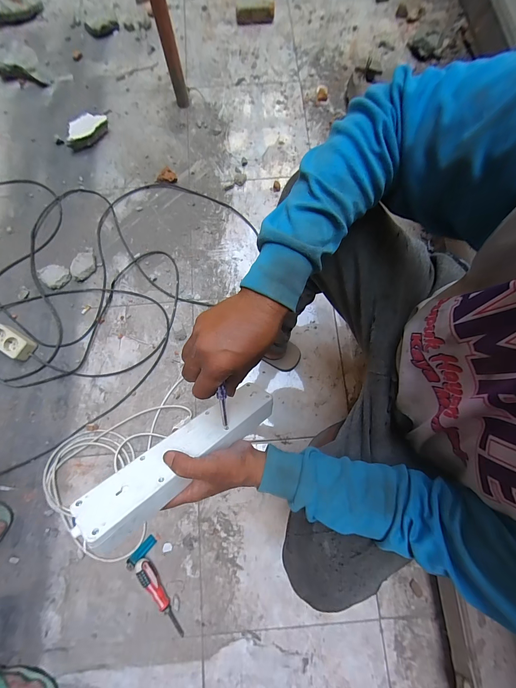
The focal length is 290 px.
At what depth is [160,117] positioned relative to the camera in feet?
3.253

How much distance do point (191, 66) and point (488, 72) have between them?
1240 mm

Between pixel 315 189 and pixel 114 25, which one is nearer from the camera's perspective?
pixel 315 189

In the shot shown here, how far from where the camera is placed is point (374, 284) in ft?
1.362

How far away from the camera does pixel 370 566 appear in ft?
1.162

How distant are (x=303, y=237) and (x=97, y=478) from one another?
75.2 cm

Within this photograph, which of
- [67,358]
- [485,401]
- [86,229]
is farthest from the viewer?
[86,229]

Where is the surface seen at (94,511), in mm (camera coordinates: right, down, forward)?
(-165, 170, 292)

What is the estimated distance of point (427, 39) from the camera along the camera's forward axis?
1059mm

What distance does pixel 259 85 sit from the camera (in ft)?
3.357

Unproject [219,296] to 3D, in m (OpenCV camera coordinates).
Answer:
(-0.109, -0.136, 0.824)

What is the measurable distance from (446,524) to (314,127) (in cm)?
114.0

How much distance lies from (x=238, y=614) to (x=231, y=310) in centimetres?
73.4

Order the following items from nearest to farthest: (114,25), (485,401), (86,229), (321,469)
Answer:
(485,401), (321,469), (86,229), (114,25)

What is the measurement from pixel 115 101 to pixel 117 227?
1.733 ft

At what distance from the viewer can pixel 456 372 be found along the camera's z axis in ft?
1.028

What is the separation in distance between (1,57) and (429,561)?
1737 mm

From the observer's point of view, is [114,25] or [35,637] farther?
[114,25]

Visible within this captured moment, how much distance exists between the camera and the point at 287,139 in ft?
3.152

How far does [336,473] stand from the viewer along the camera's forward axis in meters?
0.362

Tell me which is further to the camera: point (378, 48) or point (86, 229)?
point (378, 48)

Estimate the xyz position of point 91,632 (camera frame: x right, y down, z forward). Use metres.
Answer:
(-0.368, 0.638, 0.638)

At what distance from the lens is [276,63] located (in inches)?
42.07
